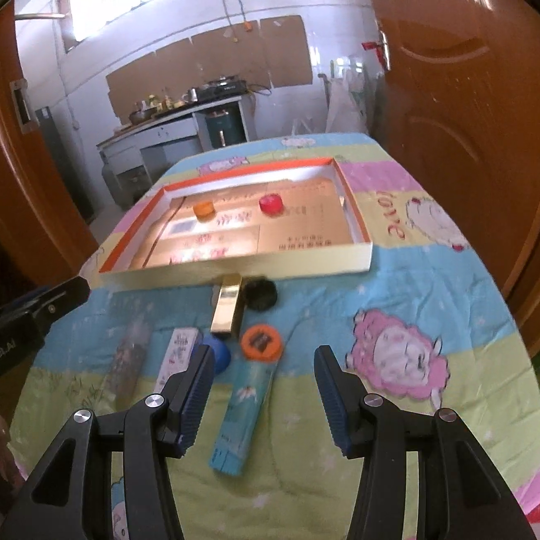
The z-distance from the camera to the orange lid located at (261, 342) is 183 millimeters.
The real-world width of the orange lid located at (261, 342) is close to 31 millimeters.
